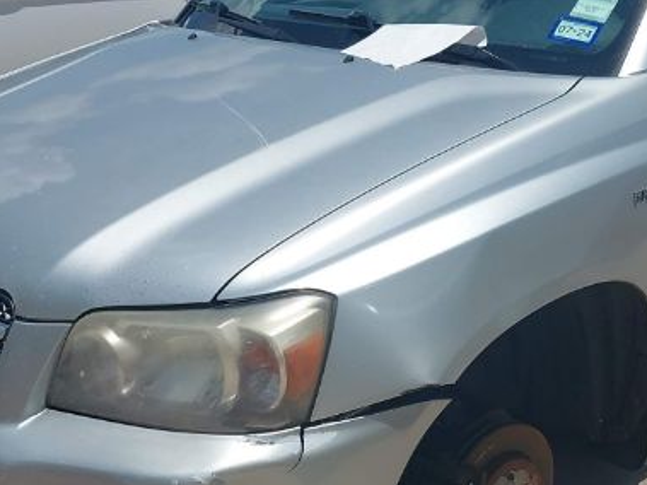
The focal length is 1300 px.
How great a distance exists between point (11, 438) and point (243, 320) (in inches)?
20.4

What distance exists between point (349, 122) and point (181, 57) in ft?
2.72

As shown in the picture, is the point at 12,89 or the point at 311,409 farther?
the point at 12,89

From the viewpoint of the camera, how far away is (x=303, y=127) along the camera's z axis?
2911 mm

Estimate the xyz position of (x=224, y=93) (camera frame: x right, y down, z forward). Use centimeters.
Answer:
(-24, -36, 319)

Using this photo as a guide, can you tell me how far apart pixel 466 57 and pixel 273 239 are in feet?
3.12

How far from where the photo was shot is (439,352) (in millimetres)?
2553

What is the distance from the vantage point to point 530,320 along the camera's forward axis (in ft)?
10.0

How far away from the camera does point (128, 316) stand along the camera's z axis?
246cm

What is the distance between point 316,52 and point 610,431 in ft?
4.08

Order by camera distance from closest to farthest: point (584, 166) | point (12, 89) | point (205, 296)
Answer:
1. point (205, 296)
2. point (584, 166)
3. point (12, 89)

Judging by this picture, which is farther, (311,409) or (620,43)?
(620,43)

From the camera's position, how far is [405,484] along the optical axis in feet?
9.64

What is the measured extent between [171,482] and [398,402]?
0.47 m

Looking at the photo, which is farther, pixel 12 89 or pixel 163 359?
pixel 12 89

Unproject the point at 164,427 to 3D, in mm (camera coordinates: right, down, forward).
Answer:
(-297, 347, 2424)

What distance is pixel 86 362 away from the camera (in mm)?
2481

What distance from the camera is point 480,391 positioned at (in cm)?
309

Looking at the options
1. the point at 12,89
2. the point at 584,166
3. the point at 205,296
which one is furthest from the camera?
the point at 12,89

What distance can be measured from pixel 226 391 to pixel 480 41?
1.27 m

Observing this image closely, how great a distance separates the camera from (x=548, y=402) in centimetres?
328

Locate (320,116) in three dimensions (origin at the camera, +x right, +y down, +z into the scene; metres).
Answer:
(-0.01, -0.28, 2.95)

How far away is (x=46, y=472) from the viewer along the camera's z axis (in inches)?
96.3
